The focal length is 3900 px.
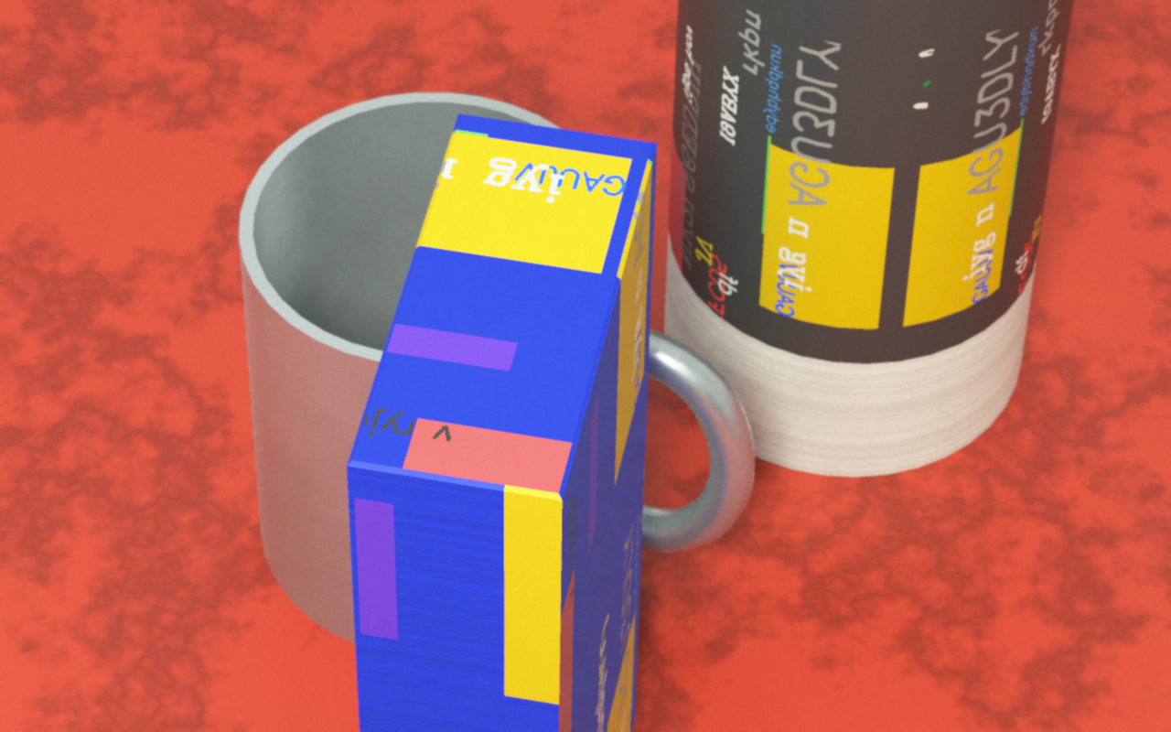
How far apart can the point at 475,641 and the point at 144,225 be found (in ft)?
0.96

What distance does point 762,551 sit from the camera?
91.4 centimetres

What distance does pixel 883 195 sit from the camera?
0.86 m

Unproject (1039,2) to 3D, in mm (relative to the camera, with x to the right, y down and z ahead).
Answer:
(97, -78, 836)

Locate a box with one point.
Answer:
[510,445]

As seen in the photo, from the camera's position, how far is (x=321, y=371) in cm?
82.9

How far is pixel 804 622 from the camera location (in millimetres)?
900

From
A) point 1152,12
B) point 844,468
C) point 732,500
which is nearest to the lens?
point 732,500

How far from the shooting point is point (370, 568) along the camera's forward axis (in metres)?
0.71

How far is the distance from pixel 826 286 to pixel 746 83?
58 millimetres

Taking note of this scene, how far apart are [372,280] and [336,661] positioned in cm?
9.0

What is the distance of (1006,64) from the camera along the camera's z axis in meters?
0.84

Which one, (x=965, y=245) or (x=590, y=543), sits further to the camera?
(x=965, y=245)

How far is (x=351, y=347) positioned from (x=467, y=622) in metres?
0.12

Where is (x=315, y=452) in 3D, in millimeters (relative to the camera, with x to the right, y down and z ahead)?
(-59, 19, 851)

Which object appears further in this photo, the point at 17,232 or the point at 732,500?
the point at 17,232

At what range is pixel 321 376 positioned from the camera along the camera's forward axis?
0.83m

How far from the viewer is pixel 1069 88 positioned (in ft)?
3.35
